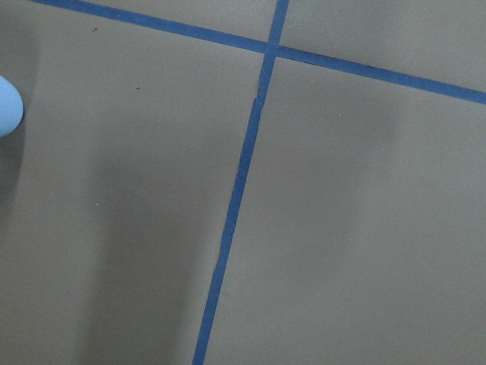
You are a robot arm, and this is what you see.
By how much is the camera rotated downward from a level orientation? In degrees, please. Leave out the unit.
87
